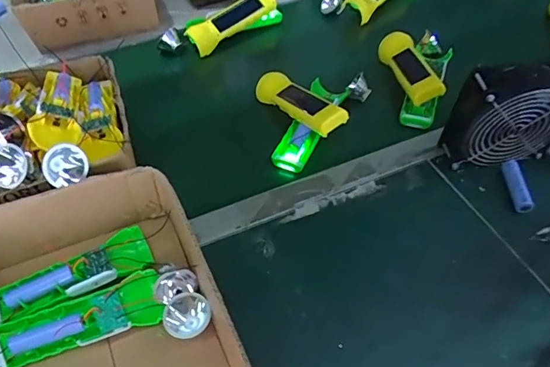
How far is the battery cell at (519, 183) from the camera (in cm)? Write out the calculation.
Edge pixels: (508, 160), (526, 212)
True size ≈ 6.3 cm
Apparent size = √((526 − 508)² + (212 − 160)²) = 55 px
Focal length ≈ 430 px
Distance from the camera = focal length × true size / apparent size = 430 × 6.3 / 55 = 49.3 cm
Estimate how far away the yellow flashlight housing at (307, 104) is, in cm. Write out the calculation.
Edge pixels: (261, 76), (345, 124)
True size ≈ 12.8 cm
Apparent size = √((345 − 261)² + (124 − 76)²) = 97 px
Distance from the camera = focal length × true size / apparent size = 430 × 12.8 / 97 = 56.7 cm
